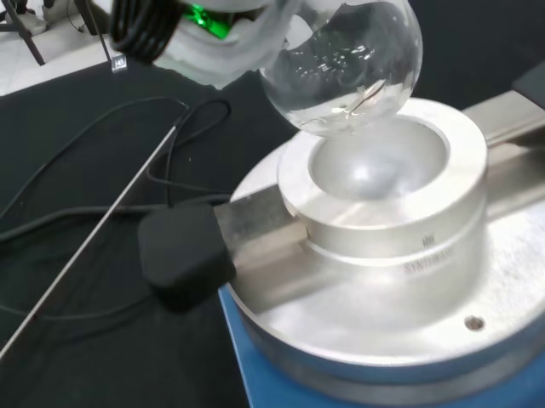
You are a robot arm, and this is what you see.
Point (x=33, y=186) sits 473 millimeters from the camera.
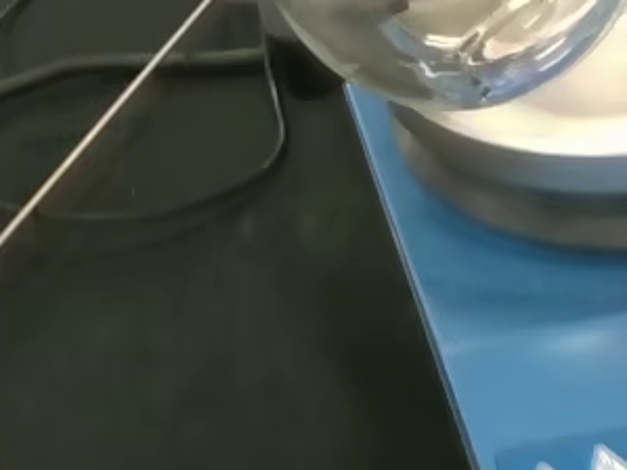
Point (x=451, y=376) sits 288 millimeters from the camera.
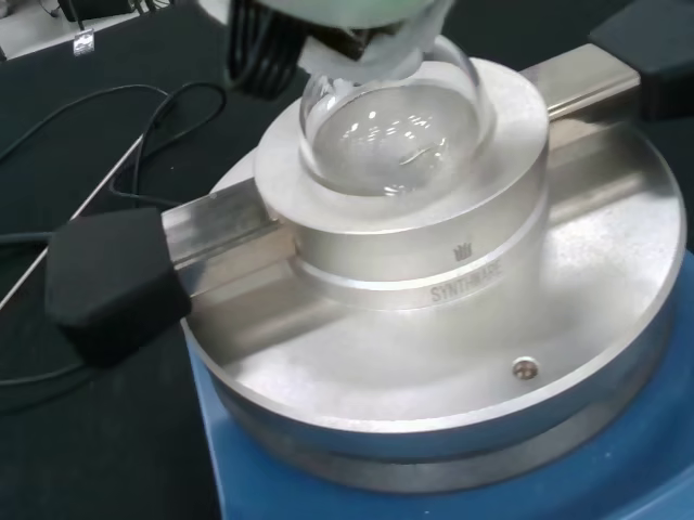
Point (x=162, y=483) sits 259 millimeters from the camera.
